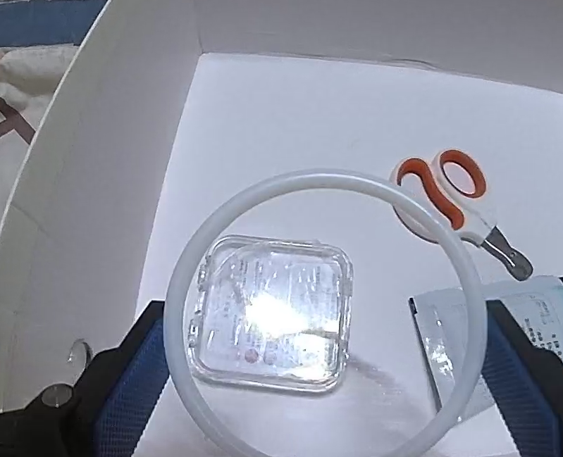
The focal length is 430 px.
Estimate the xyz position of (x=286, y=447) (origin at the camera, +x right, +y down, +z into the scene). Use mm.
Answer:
(0, 102, 183)

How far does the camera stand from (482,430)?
0.597 feet

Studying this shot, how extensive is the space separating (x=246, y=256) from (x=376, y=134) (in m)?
0.112

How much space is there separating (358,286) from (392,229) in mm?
39

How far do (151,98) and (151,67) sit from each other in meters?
0.017

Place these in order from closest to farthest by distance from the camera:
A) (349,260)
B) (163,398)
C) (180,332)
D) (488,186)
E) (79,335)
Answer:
(180,332) → (79,335) → (163,398) → (349,260) → (488,186)

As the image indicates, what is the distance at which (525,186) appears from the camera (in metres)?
0.243

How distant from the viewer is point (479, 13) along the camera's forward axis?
0.234m

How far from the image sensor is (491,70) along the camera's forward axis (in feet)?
0.907

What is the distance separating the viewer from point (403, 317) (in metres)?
0.209

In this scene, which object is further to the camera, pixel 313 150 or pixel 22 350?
pixel 313 150

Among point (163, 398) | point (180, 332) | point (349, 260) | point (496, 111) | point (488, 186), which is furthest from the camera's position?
point (496, 111)

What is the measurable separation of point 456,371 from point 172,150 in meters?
0.200

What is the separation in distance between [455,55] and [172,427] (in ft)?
0.954

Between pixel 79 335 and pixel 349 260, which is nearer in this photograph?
pixel 79 335

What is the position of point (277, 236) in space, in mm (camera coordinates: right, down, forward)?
(-2, 4, 228)

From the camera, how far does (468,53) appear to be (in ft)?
0.873

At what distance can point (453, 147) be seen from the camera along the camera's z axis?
255 mm

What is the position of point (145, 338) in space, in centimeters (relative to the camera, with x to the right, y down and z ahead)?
(-3.3, 2.7, 9.9)

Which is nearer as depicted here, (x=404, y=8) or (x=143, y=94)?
(x=143, y=94)

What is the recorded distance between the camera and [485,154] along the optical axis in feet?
0.829

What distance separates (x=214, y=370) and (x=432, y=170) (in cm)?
16.5

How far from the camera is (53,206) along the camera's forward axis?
132 millimetres
